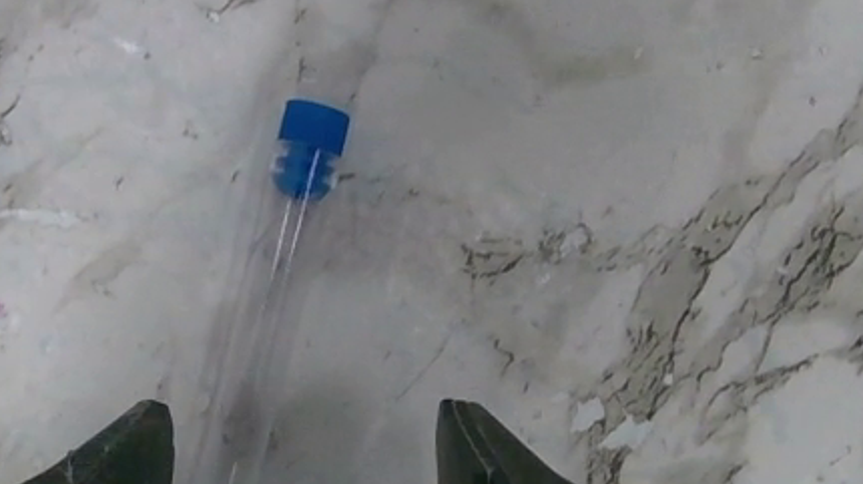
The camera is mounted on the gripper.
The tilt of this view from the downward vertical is 16 degrees.
